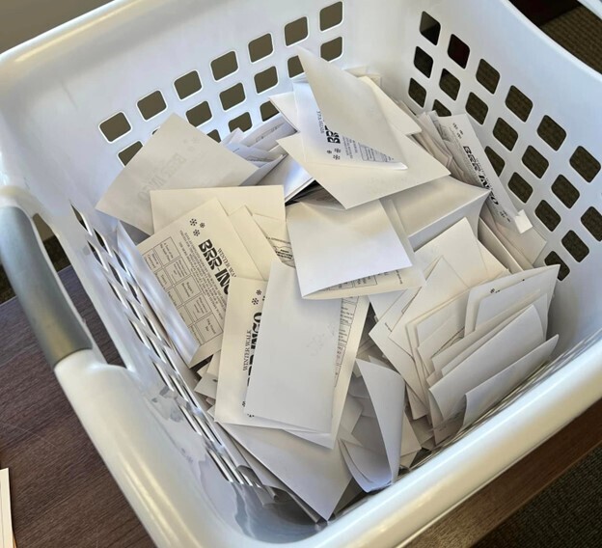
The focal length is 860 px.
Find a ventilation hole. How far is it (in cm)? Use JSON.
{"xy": [585, 164], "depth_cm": 78.4}
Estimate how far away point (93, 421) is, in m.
0.358
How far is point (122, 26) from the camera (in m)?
0.447
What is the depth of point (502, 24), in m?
0.485
